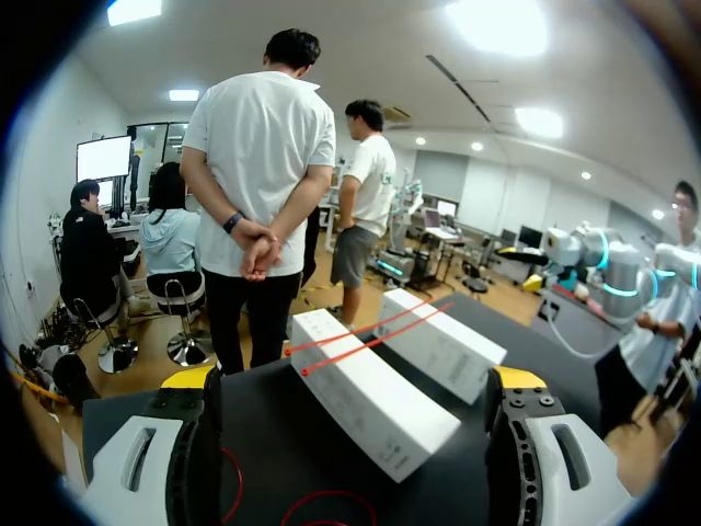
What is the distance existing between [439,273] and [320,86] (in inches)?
137.12

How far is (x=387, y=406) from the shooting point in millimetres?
223

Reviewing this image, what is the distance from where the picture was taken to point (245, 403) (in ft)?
0.94

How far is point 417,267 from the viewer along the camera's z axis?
288.1 cm

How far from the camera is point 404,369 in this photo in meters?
0.43

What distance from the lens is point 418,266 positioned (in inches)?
113.06

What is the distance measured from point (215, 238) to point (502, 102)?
3.16 meters

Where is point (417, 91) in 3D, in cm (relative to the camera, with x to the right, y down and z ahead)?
(83.4, -239.7, 234.7)

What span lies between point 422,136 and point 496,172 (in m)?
1.84

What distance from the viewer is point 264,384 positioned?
0.33 m

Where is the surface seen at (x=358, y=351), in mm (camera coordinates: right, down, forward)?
(4, 110, 304)

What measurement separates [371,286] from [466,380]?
235.4 centimetres

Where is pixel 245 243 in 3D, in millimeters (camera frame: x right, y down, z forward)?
(-281, -68, 547)

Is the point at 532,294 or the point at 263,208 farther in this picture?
the point at 532,294

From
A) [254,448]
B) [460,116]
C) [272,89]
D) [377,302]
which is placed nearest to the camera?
[254,448]

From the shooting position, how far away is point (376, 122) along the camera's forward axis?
47.31 inches

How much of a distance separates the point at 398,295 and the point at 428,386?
0.20m

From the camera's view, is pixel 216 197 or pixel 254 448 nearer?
pixel 254 448

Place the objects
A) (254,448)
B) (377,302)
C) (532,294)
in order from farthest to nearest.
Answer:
(532,294) > (377,302) > (254,448)

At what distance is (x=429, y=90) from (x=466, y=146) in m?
2.15

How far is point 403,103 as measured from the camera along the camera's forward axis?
113.59 inches

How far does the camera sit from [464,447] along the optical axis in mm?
261
